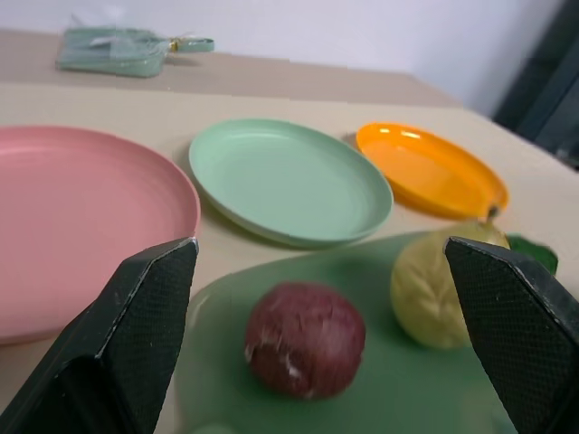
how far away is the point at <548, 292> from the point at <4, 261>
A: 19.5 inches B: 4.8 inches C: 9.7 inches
C
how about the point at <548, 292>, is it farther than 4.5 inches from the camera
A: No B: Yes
A
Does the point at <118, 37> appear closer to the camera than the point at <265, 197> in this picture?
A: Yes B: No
B
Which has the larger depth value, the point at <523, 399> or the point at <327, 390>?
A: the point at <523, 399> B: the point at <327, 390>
B
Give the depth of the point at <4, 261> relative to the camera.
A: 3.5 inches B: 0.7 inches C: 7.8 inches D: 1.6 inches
C
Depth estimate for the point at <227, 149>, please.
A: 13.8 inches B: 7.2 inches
A
